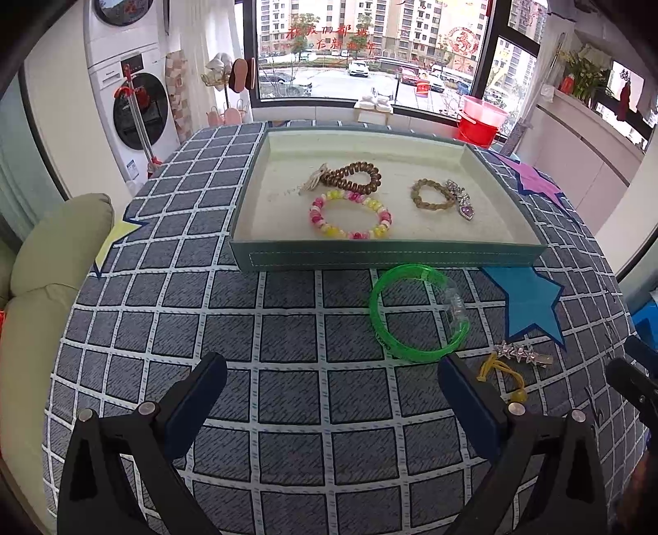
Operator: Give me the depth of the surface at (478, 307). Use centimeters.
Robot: 18
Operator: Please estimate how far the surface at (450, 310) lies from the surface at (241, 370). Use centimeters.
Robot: 15
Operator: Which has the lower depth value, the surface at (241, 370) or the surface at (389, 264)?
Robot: surface at (241, 370)
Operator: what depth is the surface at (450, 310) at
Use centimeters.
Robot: 17
